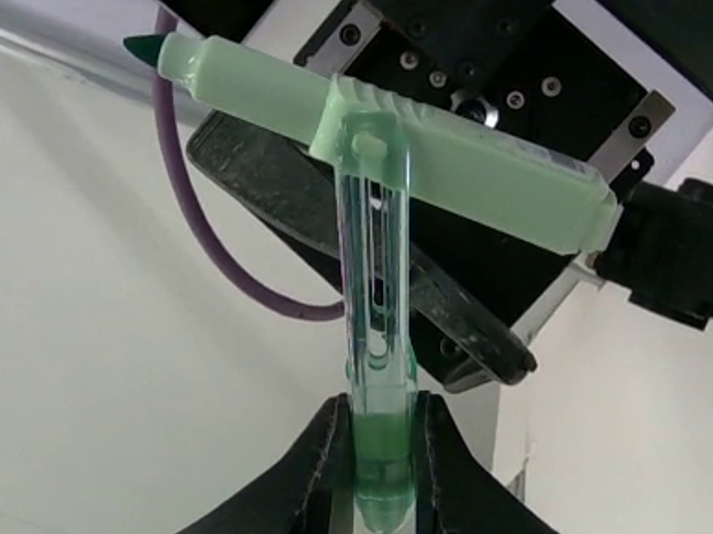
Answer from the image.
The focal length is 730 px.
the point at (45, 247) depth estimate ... 107.2 cm
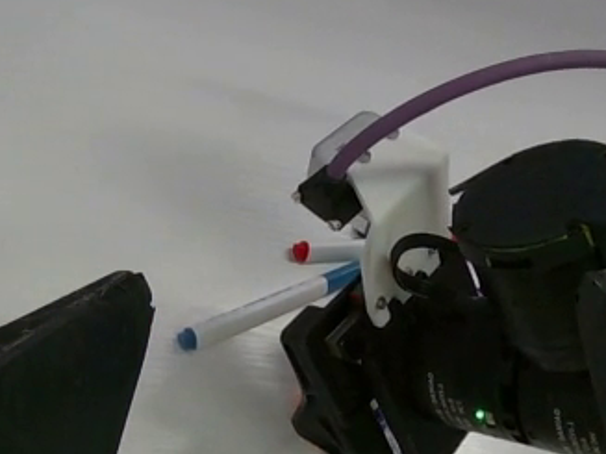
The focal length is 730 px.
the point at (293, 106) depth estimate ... 49.9 cm
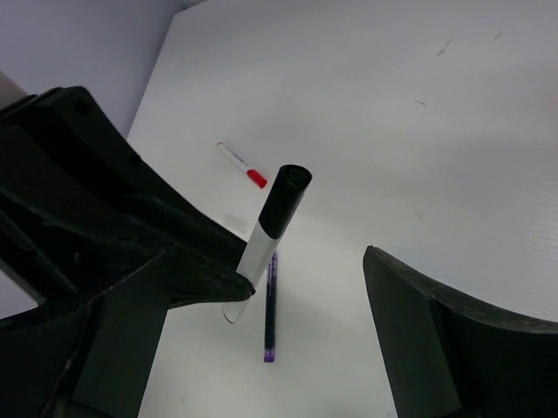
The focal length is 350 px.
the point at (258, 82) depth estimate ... 48.3 cm
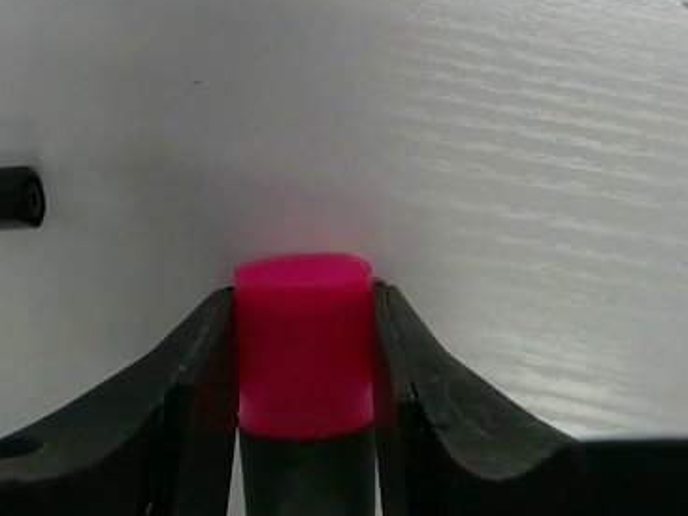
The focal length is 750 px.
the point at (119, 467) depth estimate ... 6.8 cm
